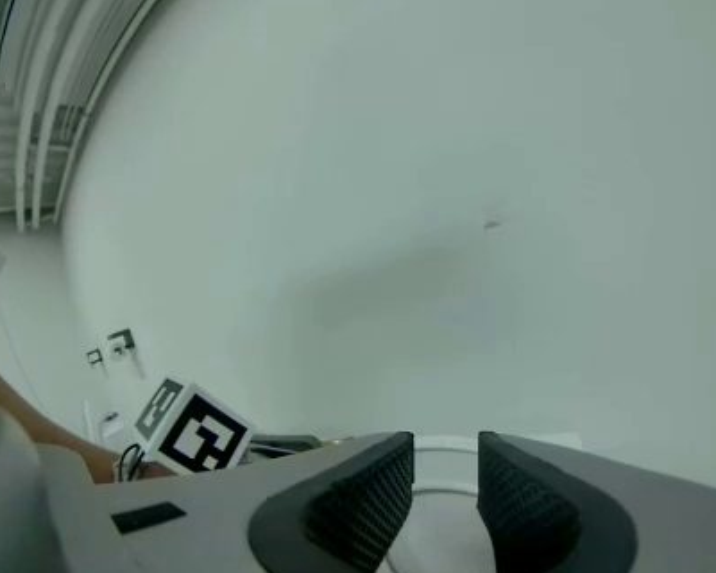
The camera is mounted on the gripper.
Q1. How far off is the point at x=221, y=248 from the white seat near x=444, y=529? Roughly is fine. Say it as you would aloud.
A1. Thirty-one inches

Q2. How far off is the point at x=394, y=378 from the point at x=512, y=228? Roughly is fine. Say it as you would aloud.
A2. Fifteen inches

Q3. How far off is the point at x=484, y=265 from the point at x=521, y=387? Roughly is fine. Say it as you would aloud.
A3. Nine inches

Q4. How far off is the point at x=600, y=210 from the point at x=380, y=255? Roughly is fine. Say it as you would aloud.
A4. Fifteen inches

Q5. The white seat near x=444, y=529 closer than the point at x=484, y=265? Yes or no?
A5. Yes

Q6. what depth is the point at x=521, y=387 at
Roughly is fine. Say it as you would aloud.
A6. Sixteen inches

Q7. Depth to the point at x=512, y=228, please. Roughly is fine. Say it as you would aloud.
A7. Fifteen inches

